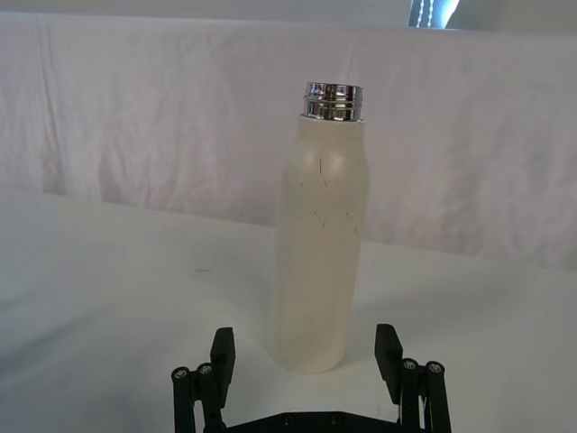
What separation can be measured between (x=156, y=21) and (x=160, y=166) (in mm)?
239

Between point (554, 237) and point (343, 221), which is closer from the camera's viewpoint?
point (343, 221)

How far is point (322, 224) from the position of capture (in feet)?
0.80

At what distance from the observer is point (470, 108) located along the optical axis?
0.50 metres

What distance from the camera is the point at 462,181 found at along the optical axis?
0.54 meters

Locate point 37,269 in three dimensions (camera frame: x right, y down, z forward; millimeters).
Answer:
(-306, 57, 424)

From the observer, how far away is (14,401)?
25.5 cm

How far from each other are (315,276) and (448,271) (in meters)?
0.30

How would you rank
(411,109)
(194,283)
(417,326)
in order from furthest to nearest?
(411,109)
(194,283)
(417,326)

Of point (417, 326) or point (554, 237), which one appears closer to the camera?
point (417, 326)

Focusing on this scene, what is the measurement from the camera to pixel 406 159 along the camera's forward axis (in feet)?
1.80

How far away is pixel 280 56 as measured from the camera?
53.7 centimetres

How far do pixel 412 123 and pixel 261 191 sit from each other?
0.27 meters

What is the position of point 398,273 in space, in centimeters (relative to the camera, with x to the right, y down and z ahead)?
(14.2, 6.8, 46.8)

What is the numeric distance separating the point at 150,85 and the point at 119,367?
0.48 meters

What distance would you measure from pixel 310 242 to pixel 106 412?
18.9 centimetres

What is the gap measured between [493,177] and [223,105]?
0.44 meters

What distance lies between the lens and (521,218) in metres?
0.54

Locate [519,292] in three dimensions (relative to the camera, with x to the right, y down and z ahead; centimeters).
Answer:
(28.6, 8.8, 44.0)

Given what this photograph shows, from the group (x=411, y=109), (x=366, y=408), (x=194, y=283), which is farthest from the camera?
(x=411, y=109)

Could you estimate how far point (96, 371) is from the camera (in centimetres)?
28.5

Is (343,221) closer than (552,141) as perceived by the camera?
Yes

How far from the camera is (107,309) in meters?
0.36
